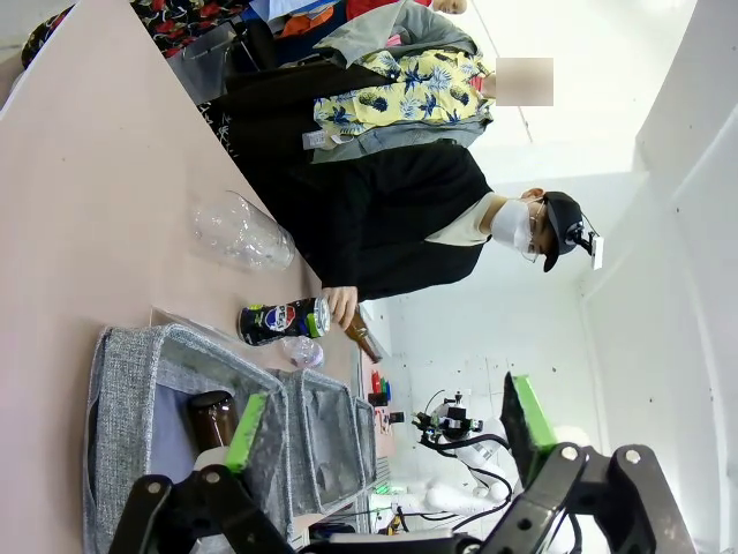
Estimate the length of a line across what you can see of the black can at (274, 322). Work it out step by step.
Real size ≈ 13.8 cm
Edge pixels: (236, 327), (329, 316)
Size in the image = sqrt((329 - 236)^2 + (327 - 316)^2) = 94 px
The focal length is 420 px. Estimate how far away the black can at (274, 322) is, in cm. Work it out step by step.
Depth = focal length * real size / size in the image = 420 * 13.8 / 94 = 61.7 cm
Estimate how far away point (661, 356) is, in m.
2.206
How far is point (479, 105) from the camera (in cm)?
128.6
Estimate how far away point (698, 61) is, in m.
1.313
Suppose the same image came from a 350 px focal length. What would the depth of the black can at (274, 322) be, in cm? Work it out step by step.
Depth = focal length * real size / size in the image = 350 * 13.8 / 94 = 51.4 cm
